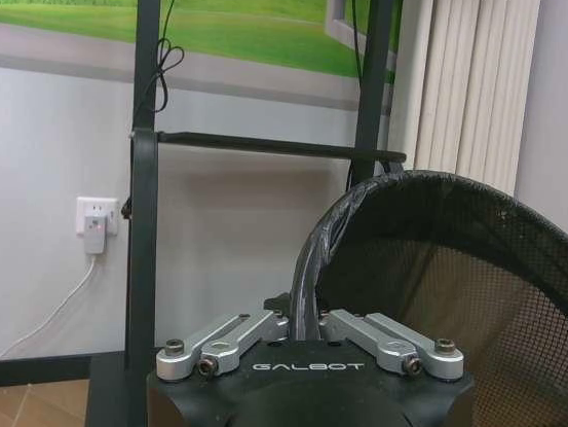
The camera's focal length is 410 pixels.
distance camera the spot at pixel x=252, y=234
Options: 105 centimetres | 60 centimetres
105 centimetres
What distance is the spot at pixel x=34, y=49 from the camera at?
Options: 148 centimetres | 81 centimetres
81 centimetres
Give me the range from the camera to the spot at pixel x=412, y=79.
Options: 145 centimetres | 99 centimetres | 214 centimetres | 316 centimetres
99 centimetres
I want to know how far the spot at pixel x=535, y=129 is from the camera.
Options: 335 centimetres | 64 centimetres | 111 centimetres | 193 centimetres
111 centimetres
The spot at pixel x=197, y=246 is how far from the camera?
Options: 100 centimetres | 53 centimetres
100 centimetres
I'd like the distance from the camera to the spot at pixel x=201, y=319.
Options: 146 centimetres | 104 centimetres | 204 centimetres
104 centimetres
